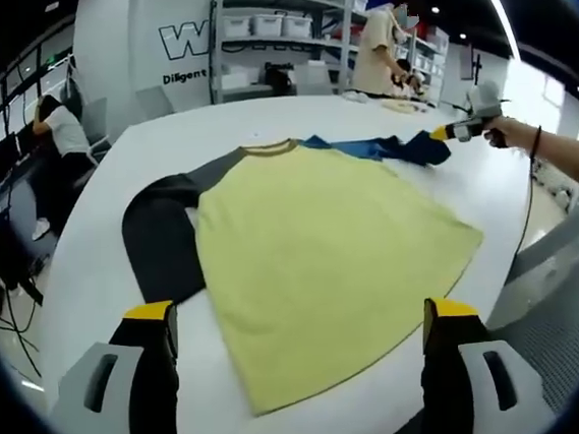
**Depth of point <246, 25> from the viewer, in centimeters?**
143.2 centimeters

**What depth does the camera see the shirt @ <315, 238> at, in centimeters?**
25.0 centimeters

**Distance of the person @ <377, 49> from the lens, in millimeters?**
1013 millimeters

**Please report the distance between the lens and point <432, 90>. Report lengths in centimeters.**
325.7 centimeters

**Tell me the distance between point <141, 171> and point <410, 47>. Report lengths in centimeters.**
394.0 centimeters

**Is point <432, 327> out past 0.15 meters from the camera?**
No

